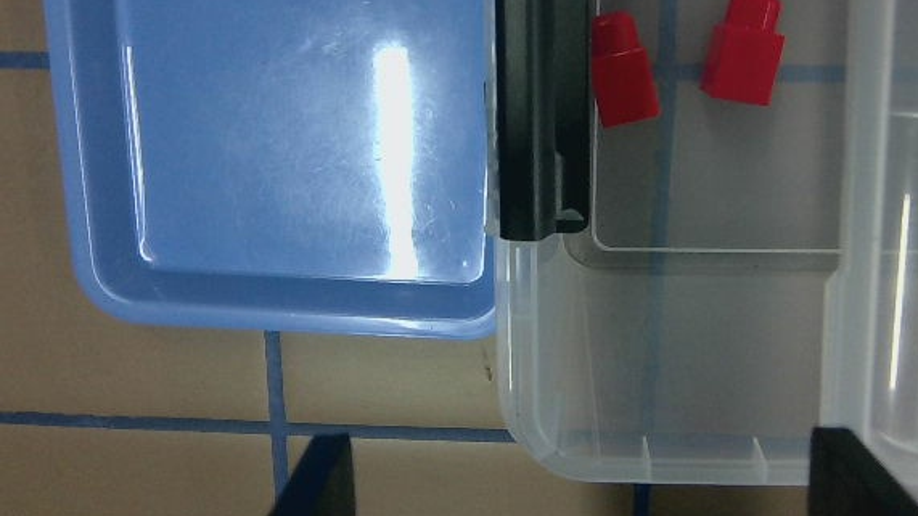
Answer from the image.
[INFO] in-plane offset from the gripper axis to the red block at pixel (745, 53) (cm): 10.2 right / 9.5 up
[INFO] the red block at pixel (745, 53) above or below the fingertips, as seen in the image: above
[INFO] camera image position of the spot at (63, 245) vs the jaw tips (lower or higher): higher
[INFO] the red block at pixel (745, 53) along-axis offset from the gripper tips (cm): 23.6
